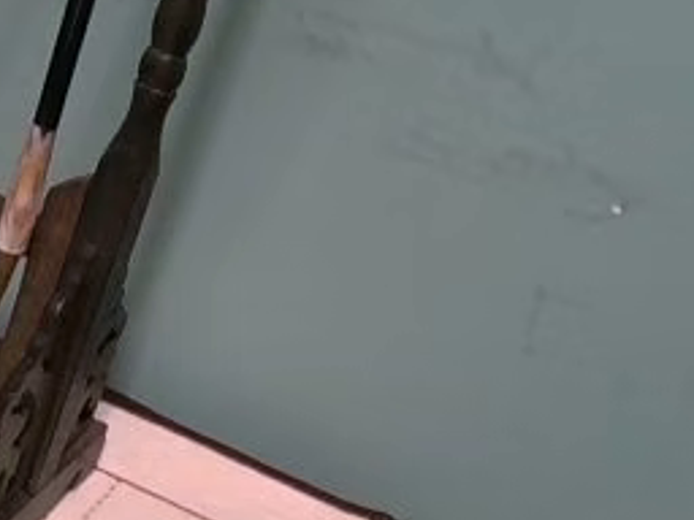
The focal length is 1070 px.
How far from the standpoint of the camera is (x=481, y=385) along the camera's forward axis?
414mm

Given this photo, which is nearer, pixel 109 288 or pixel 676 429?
pixel 109 288

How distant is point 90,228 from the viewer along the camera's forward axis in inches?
11.51

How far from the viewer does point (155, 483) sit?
389 mm

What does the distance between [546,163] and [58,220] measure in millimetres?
179

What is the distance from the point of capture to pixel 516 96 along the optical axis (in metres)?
0.386

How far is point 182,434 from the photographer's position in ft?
1.402

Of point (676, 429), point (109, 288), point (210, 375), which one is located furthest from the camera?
point (210, 375)

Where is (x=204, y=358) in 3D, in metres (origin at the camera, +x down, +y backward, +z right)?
(0.041, -0.433, -0.059)

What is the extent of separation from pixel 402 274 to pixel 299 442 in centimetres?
8.4

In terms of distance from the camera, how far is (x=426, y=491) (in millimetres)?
430

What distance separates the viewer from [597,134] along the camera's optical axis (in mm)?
384

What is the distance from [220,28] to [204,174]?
0.056 metres

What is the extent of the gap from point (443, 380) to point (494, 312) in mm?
34

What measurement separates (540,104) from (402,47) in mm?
53

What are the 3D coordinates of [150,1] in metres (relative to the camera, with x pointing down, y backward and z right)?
(-0.096, -0.401, -0.074)

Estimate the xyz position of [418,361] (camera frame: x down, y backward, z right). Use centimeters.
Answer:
(4.0, -41.6, 2.7)

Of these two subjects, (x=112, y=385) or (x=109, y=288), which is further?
(x=112, y=385)

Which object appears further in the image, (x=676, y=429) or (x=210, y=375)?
(x=210, y=375)

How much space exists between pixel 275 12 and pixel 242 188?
0.067 m

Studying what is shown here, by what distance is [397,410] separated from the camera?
1.389 ft

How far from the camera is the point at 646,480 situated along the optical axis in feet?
1.348

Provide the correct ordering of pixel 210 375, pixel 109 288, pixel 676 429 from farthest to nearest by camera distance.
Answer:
1. pixel 210 375
2. pixel 676 429
3. pixel 109 288
